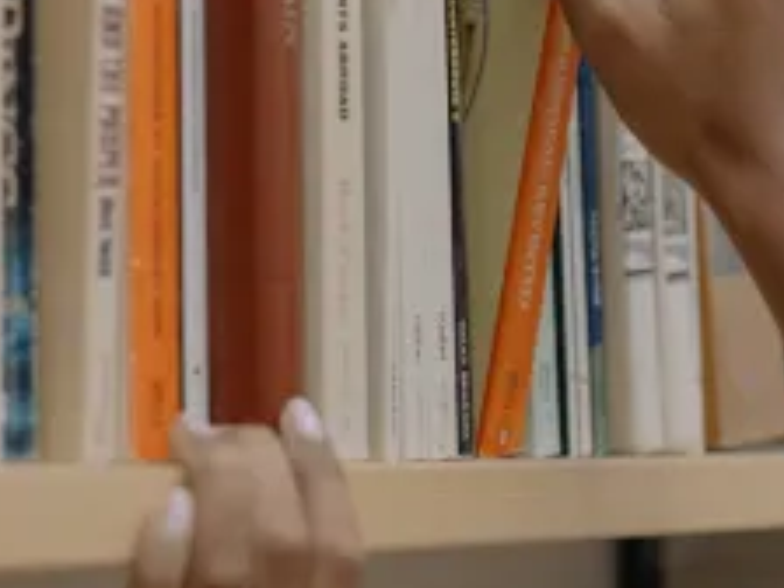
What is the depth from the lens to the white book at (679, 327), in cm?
111.4
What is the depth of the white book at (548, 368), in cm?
103.7
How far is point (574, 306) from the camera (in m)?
1.055
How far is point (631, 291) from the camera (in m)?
1.083
